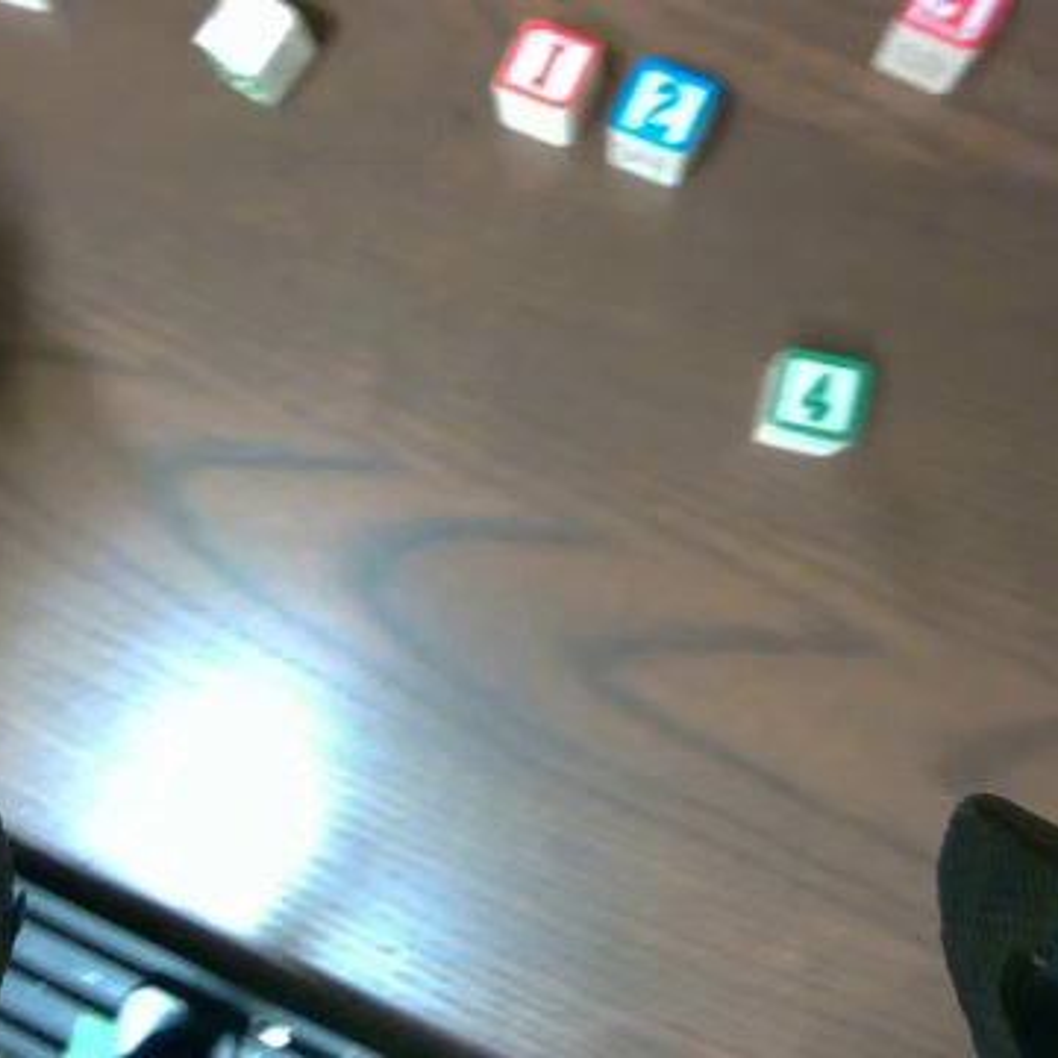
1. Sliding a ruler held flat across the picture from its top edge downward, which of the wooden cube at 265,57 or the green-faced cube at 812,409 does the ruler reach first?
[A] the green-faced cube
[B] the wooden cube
[B]
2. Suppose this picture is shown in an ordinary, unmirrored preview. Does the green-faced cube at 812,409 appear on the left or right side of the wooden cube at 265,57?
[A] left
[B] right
[B]
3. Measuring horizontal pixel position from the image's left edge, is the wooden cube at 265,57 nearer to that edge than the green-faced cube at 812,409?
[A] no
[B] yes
[B]
